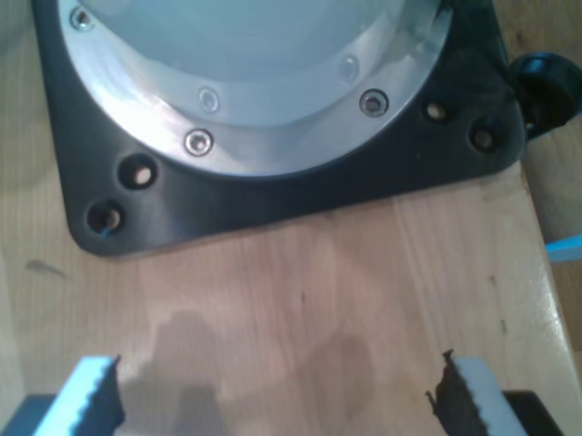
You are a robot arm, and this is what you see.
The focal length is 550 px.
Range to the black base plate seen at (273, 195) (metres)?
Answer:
About 0.162 metres.
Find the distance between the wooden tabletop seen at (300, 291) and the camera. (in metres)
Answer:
About 0.173 metres.
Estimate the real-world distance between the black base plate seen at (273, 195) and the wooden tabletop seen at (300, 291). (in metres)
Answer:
About 0.032 metres.
